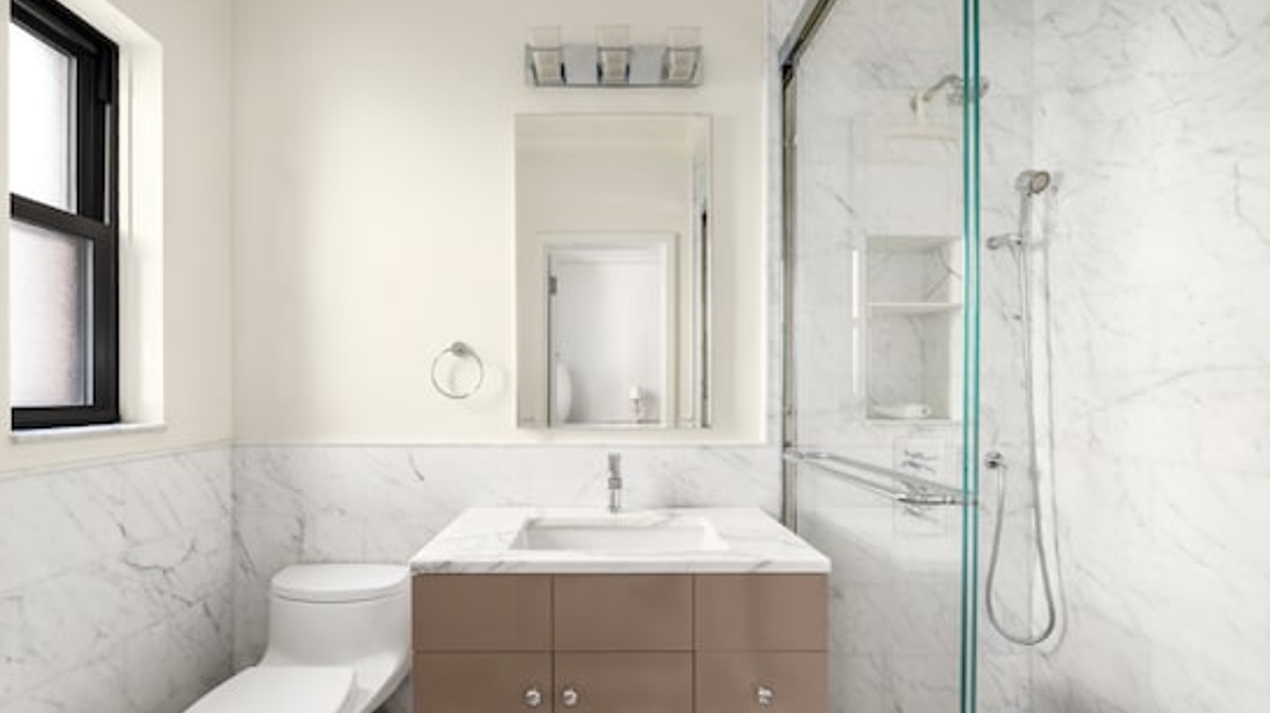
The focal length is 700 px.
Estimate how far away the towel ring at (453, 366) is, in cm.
214.8
